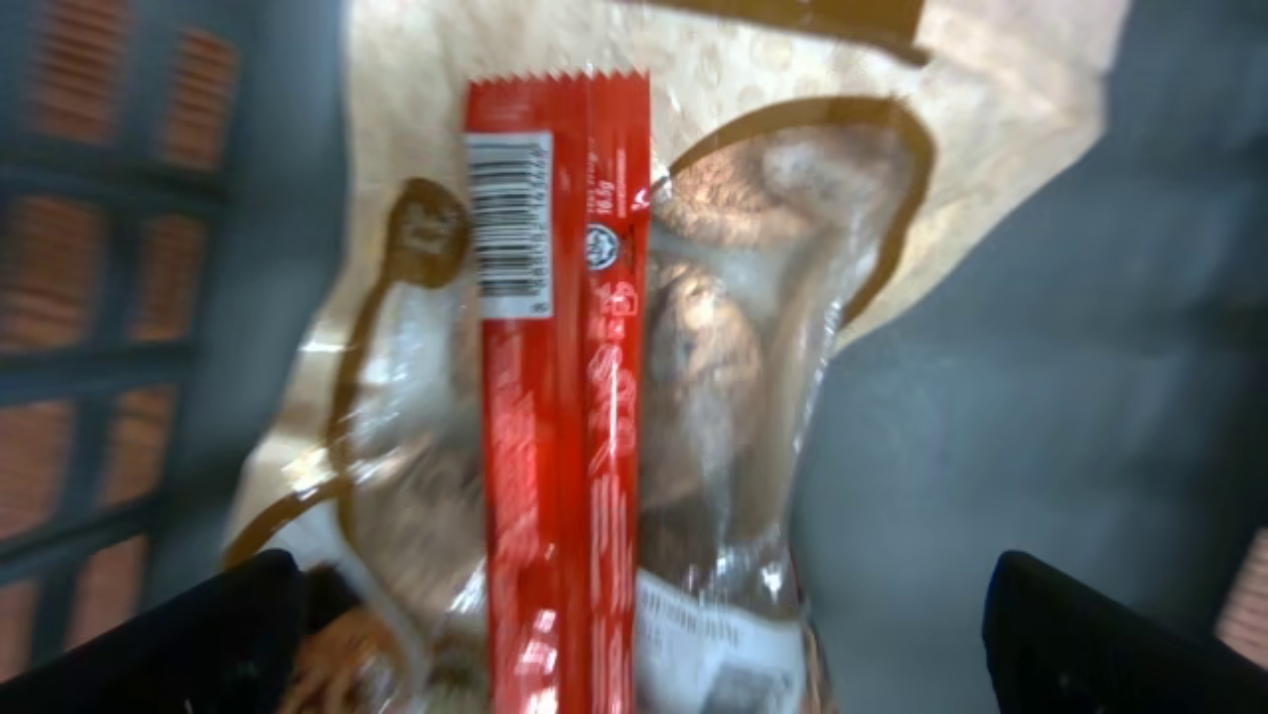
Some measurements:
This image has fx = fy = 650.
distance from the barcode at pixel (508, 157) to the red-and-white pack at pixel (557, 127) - 0.01m.
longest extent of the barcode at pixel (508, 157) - 0.03m.
